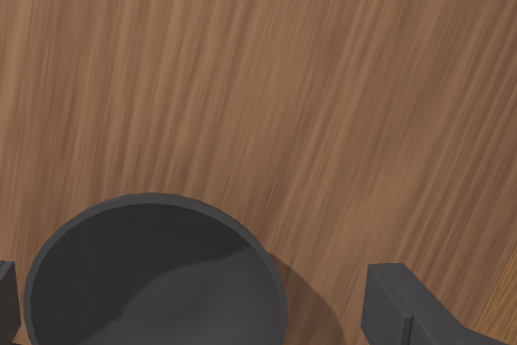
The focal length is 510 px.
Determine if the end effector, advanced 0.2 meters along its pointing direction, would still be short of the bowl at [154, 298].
No
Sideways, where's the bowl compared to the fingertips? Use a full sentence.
The lateral move that lines the hand up with the bowl is 0.018 meters to the left.
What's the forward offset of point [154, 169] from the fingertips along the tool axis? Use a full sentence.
Moving straight along its axis, the tool tip reaches the level of point [154, 169] after 0.100 meters.
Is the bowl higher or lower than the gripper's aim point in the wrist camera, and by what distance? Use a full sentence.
In end-effector coordinates, the vertical delta from the gripper's pointing axis to the bowl is 0.063 meters down.
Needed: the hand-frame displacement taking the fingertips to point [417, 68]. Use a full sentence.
Seen from the gripper's frame, the fingertips reach point [417, 68] by moving 0.091 meters to the right, 0.044 meters up and 0.096 meters forward.
